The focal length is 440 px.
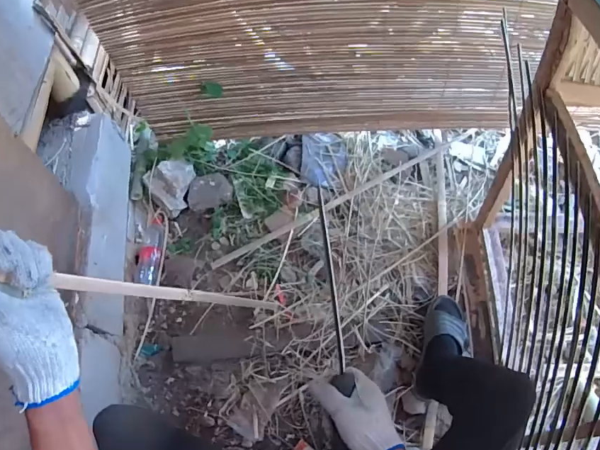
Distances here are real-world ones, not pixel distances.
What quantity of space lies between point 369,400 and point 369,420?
30mm

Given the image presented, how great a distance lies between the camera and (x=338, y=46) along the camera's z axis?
58.22 inches

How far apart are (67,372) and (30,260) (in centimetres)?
9.1

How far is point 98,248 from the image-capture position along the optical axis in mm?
936

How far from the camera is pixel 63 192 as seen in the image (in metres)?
0.86

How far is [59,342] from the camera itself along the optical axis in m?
0.28

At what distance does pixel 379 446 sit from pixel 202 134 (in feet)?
3.17

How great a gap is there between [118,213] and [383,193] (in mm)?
735

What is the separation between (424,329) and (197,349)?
1.872 feet

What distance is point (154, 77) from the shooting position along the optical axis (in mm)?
1367

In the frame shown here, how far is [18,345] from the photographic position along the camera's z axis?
0.788 ft

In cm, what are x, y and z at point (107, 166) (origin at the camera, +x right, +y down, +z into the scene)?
(-49.5, -16.0, 105.6)

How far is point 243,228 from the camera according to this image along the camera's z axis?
118.4 centimetres

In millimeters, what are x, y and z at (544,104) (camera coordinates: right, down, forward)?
(462, -230, 699)

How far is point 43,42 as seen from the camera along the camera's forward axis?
826mm

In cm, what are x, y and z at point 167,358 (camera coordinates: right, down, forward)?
(-32.8, 33.6, 102.3)

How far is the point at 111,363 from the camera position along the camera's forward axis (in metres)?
0.89

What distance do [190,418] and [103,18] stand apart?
1253 millimetres
